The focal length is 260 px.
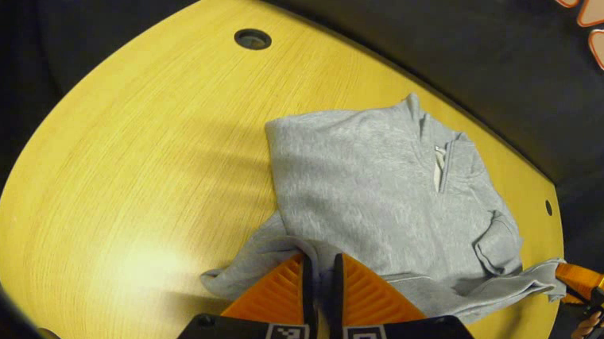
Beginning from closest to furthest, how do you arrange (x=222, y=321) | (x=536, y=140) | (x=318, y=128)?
1. (x=222, y=321)
2. (x=318, y=128)
3. (x=536, y=140)

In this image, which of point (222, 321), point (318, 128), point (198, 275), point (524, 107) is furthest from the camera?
point (524, 107)

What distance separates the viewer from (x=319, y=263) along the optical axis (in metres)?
0.13

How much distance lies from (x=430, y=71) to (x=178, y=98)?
0.36 metres

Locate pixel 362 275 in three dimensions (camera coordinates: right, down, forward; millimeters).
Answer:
(28, 60, 113)

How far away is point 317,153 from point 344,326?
0.577ft

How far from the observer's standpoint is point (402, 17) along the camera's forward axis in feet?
0.88

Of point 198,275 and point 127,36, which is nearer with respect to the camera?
point 198,275

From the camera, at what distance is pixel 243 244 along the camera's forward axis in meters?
0.20

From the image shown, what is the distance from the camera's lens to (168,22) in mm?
278

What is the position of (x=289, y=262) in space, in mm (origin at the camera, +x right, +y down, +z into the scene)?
(-7, 56, 126)

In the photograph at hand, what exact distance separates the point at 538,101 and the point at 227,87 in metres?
0.50

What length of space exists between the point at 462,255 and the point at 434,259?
0.07 m

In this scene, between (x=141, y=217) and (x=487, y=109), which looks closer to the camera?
(x=141, y=217)

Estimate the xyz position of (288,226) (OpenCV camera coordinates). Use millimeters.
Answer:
(-11, 52, 200)

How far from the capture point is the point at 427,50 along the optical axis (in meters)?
0.30

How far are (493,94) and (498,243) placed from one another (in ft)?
0.91

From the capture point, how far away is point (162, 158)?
0.21 metres

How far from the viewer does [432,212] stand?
26.1cm

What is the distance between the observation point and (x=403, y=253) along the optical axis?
0.20 meters

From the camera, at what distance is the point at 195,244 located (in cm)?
18.5

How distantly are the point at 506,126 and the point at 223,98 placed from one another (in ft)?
1.65
